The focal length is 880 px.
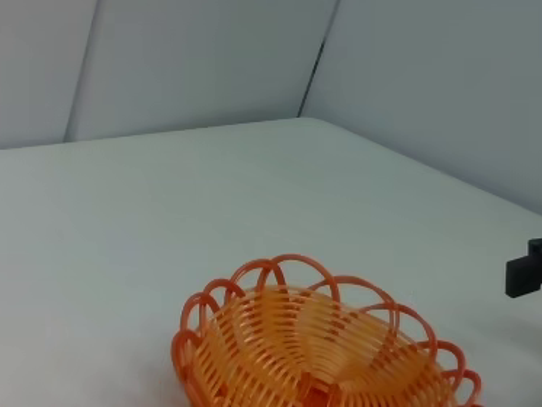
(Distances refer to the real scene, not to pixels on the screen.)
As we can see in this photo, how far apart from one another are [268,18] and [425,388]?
47.0cm

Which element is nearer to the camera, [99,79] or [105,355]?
[105,355]

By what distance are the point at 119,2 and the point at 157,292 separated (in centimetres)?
23.3

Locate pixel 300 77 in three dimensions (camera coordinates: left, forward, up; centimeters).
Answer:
(-2.9, 89.5, 12.6)

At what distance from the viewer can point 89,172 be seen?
0.572 meters

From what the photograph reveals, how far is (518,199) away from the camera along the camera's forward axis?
866mm

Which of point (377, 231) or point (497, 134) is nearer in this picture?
point (377, 231)

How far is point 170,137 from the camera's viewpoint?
704 millimetres

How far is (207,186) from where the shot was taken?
621 mm

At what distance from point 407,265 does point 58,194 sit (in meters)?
0.239

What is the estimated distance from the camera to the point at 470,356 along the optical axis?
501mm

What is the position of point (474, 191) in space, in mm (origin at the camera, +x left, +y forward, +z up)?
(-194, 863, 12)

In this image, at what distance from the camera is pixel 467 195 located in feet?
2.745

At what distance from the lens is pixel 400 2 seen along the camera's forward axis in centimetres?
88.4

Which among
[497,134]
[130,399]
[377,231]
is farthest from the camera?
[497,134]

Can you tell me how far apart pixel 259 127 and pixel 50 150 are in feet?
0.916

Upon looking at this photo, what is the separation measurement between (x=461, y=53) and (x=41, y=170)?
1.544ft

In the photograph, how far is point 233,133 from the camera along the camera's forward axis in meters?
0.780

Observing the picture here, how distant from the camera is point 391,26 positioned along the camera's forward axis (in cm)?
89.3

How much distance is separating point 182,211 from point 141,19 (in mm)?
148

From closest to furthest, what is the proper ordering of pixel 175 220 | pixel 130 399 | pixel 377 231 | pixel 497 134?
1. pixel 130 399
2. pixel 175 220
3. pixel 377 231
4. pixel 497 134

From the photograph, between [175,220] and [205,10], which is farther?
[205,10]

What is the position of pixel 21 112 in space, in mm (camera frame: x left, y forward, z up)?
(158, 553, 57)
